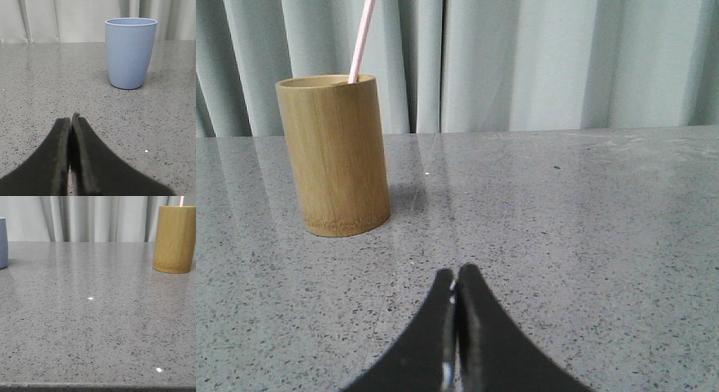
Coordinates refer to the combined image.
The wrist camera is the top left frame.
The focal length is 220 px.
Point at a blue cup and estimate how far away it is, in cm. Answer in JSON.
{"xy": [130, 52], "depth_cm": 32.7}
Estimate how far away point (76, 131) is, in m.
0.100
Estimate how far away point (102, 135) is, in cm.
25.3
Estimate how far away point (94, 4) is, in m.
0.634
